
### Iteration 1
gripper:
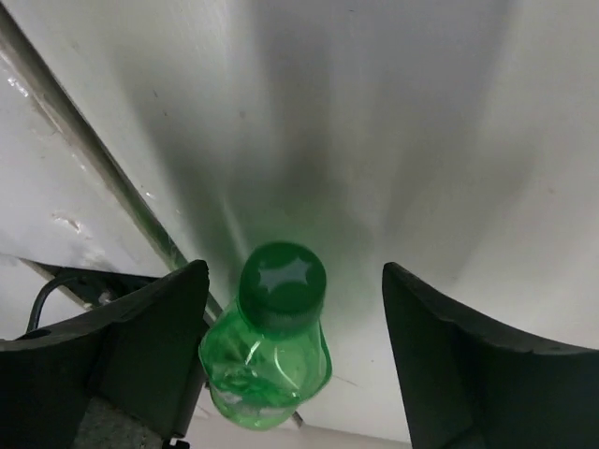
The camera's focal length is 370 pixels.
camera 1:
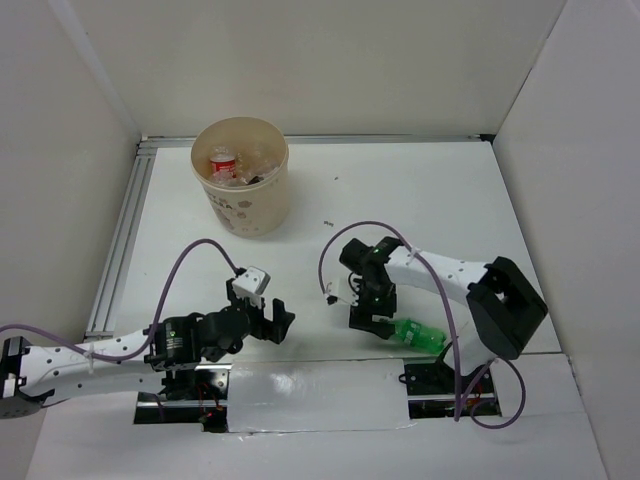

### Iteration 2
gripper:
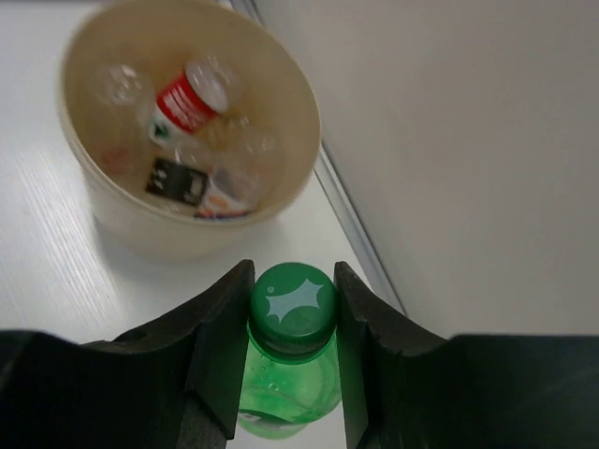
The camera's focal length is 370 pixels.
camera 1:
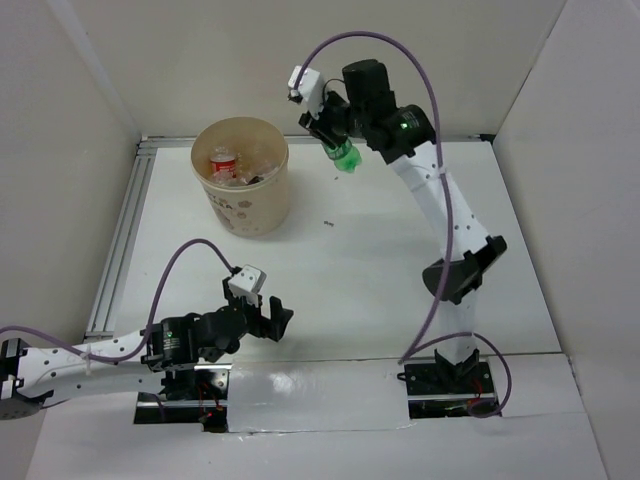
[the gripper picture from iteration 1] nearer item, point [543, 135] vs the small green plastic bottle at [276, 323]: Point [543, 135].
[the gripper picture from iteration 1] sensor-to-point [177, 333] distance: 115 millimeters.
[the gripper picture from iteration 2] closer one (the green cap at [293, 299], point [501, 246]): The green cap at [293, 299].
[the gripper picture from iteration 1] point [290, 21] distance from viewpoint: 90 millimeters.
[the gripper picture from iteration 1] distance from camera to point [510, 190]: 119 millimeters.
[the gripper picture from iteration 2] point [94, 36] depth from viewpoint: 324 millimeters.
